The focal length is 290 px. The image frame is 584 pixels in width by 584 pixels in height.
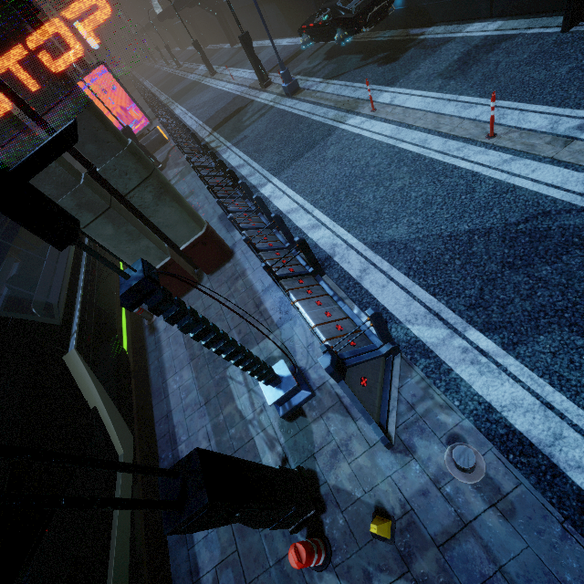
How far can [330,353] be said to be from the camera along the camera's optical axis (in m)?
4.01

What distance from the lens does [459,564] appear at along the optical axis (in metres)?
3.28

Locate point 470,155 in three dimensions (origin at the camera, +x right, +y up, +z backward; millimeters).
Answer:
(4064, 3108, -6652)

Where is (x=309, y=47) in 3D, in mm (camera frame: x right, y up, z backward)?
(1029, 14120, -16891)

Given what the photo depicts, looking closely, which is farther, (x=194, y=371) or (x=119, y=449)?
(x=194, y=371)

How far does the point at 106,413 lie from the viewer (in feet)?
18.3

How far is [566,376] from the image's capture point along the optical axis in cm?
377

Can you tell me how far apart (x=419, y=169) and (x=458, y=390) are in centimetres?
536

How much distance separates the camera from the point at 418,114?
841 centimetres

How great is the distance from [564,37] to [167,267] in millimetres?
11853

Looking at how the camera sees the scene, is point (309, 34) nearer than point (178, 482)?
No

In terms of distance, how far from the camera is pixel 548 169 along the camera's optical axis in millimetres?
5582

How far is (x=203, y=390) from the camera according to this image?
6.29m

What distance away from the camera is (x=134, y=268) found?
284cm

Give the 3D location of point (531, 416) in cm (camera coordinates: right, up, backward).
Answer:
(304, -158, -370)

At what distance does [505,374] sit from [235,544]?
4.64 m

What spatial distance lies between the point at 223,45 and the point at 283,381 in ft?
131

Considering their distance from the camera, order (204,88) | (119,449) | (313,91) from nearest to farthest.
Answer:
(119,449)
(313,91)
(204,88)

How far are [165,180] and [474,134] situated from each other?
7353 millimetres

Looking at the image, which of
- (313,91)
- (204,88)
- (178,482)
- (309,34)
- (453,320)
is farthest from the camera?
(204,88)

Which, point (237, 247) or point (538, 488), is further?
point (237, 247)

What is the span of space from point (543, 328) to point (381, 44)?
1392 centimetres

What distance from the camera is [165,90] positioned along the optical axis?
3189 cm
